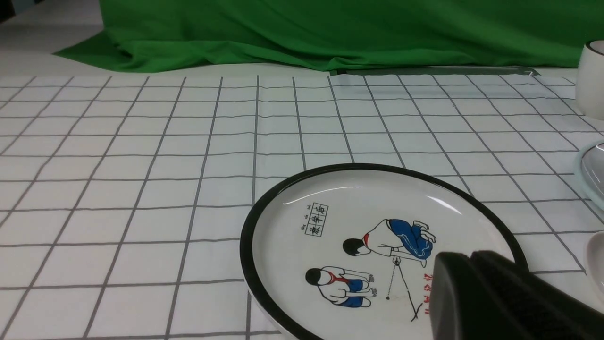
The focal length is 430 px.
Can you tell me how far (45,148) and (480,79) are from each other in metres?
0.53

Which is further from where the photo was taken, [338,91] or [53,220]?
[338,91]

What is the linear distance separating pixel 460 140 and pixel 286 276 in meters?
0.27

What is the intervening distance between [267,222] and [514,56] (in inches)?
19.89

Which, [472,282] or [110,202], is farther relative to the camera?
[110,202]

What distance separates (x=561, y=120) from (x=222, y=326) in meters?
0.45

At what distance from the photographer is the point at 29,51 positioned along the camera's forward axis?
0.62 meters

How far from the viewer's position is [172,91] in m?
0.53

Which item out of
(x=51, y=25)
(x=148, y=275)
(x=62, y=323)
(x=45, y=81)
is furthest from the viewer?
(x=51, y=25)

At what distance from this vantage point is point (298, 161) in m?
0.41

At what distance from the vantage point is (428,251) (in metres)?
0.31

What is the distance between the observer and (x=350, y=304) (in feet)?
0.88

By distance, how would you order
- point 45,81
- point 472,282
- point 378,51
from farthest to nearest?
point 378,51 → point 45,81 → point 472,282

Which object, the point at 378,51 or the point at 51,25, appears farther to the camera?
the point at 51,25

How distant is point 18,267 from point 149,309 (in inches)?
4.09

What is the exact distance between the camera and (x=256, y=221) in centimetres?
30.6

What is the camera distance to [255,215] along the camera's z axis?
312 millimetres

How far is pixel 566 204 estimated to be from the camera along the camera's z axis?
14.50 inches

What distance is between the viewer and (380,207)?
0.35 m

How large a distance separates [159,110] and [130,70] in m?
0.13

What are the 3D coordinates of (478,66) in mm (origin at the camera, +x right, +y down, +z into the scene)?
(257, -159, 627)

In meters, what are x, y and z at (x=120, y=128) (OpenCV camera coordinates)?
(-0.193, -0.049, 0.451)

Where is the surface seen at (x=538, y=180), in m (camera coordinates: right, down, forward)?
(0.218, 0.005, 0.398)
